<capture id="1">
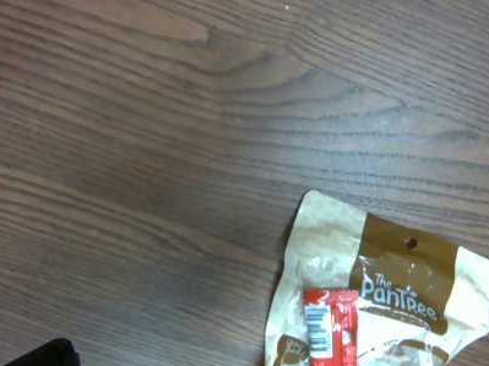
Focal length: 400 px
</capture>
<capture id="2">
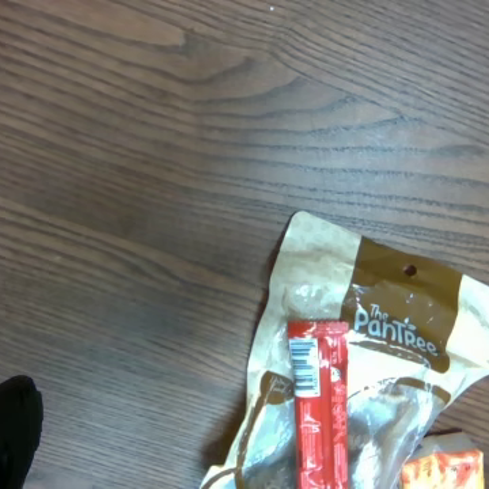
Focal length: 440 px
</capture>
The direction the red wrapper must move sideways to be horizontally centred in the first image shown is left.
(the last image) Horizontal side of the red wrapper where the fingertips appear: left
